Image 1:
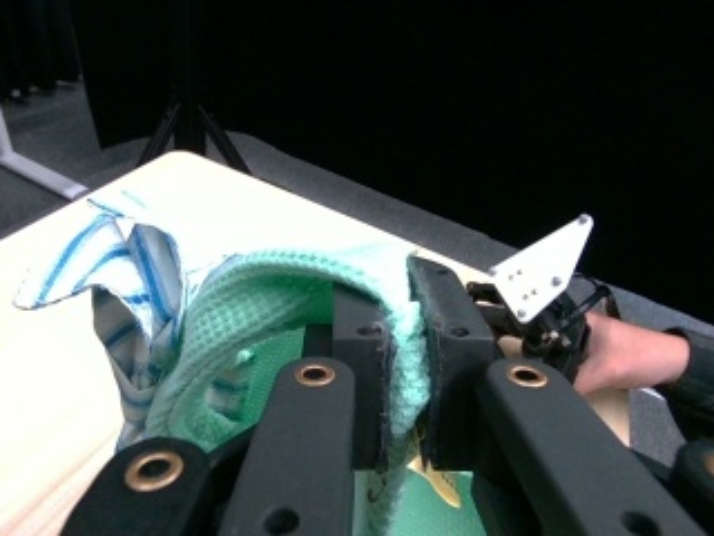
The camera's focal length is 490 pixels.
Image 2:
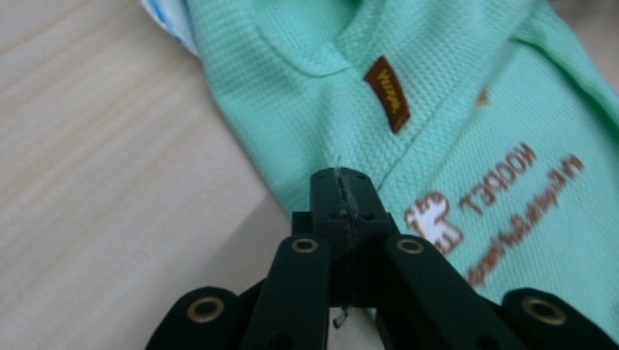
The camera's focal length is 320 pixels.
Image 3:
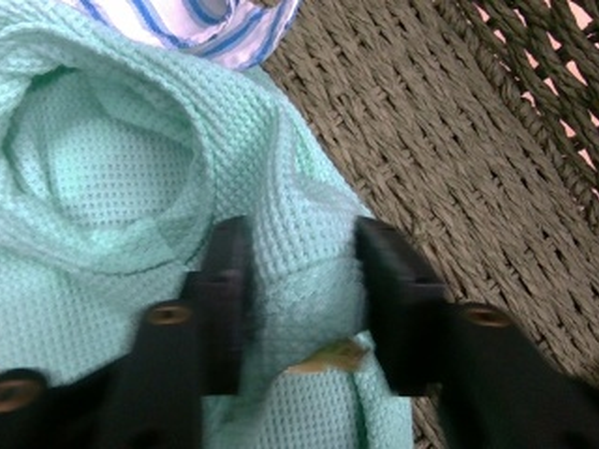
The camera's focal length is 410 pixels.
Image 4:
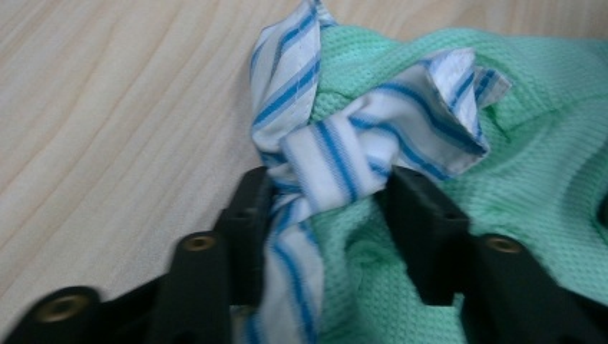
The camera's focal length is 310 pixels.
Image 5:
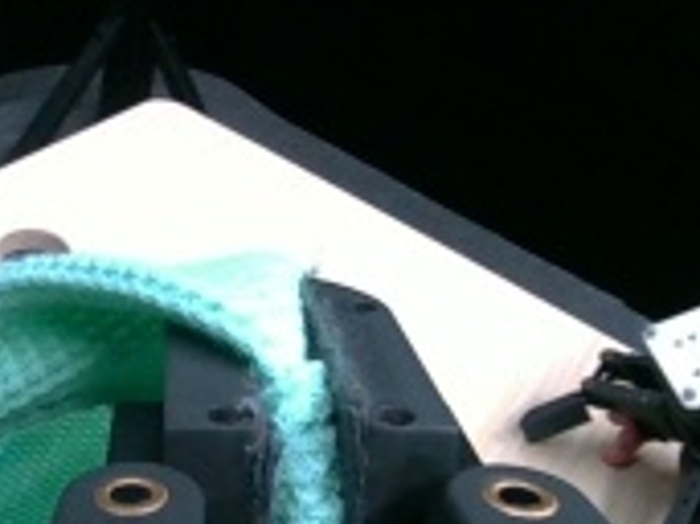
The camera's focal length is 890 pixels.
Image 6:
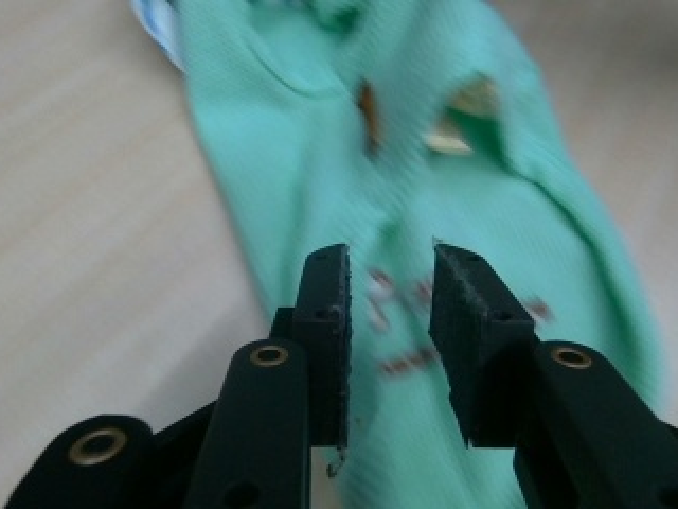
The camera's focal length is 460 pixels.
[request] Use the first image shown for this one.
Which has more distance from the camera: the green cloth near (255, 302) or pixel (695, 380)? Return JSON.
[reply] {"estimate": "pixel (695, 380)"}
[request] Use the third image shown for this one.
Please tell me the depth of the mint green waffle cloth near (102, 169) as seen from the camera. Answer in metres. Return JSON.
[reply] {"estimate_m": 0.11}
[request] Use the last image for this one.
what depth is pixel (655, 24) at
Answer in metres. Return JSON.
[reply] {"estimate_m": 0.23}
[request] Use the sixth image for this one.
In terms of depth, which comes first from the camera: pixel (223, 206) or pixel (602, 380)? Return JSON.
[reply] {"estimate": "pixel (602, 380)"}
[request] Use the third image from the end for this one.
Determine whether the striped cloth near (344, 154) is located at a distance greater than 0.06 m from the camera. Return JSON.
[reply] {"estimate": true}
